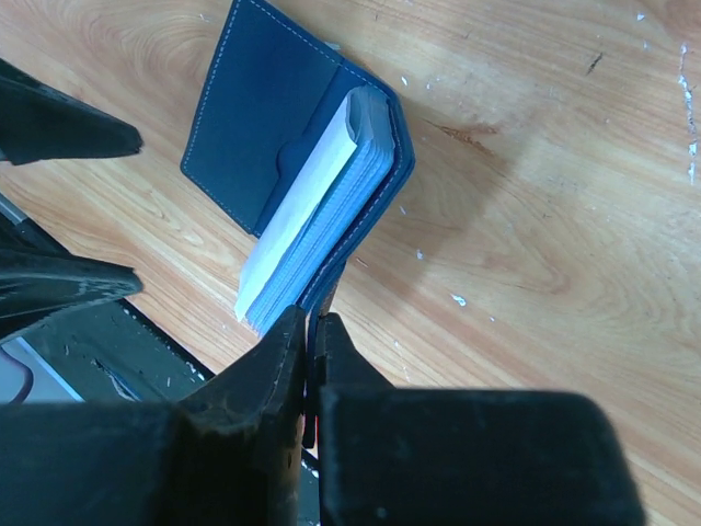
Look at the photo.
[request] Which one's further back, point (29, 355) or point (497, 21)?
[reply] point (29, 355)
[request] In terms of distance from the camera, does point (308, 209) exceed point (656, 432)?
[reply] no
[request] What's the depth of point (634, 44) in this frame? A rough figure will do.
[reply] around 0.16 m
[request] What's the z-distance of point (364, 178) from the camera? A rough figure will do.
[reply] around 0.15 m
[request] Let me know the depth of point (397, 159). A rough figure will do.
[reply] around 0.15 m
[request] Between point (29, 355) and point (497, 21), what's the distance? A rough figure will do.
[reply] around 0.47 m
